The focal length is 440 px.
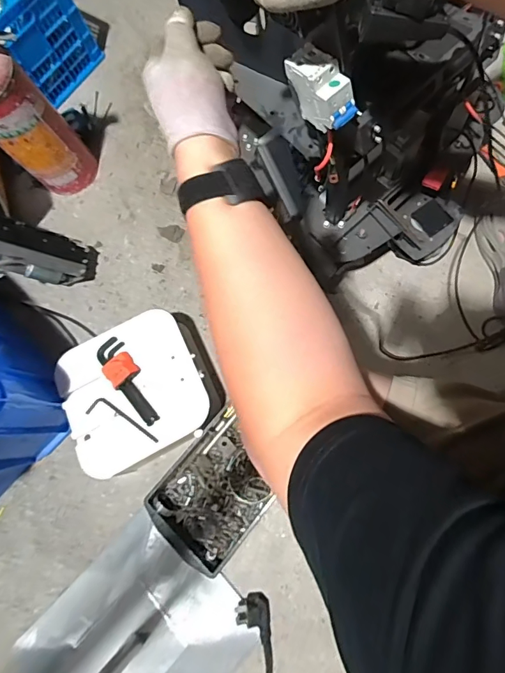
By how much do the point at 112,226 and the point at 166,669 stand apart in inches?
33.17

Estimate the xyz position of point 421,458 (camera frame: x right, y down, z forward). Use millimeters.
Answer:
(94, 64, 248)

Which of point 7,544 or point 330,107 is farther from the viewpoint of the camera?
point 7,544

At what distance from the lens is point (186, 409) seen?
83.8 centimetres

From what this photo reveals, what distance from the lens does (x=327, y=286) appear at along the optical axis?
93.6cm

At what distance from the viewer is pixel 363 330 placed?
2.959 ft

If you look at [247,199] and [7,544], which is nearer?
[247,199]

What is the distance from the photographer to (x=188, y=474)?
882 mm

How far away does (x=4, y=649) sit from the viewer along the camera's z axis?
3.030ft

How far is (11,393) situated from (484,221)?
94.8 centimetres

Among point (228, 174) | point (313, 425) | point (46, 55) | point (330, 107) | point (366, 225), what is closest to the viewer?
point (313, 425)

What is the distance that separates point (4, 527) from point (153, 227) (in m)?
0.648

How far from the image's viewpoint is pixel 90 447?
848 mm

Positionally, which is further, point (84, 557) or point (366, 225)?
point (84, 557)

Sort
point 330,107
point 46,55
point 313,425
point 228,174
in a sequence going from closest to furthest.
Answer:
point 313,425
point 228,174
point 330,107
point 46,55

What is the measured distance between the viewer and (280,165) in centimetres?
35.7

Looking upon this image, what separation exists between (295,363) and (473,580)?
0.543ft

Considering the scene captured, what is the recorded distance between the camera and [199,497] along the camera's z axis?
866mm

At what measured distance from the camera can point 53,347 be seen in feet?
3.303

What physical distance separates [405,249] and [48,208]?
86.7 centimetres

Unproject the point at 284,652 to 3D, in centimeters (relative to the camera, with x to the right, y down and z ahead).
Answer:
(6.3, 52.2, 86.1)

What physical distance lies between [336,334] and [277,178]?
0.464ft

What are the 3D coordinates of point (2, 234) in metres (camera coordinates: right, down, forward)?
(-0.468, -0.202, 0.856)
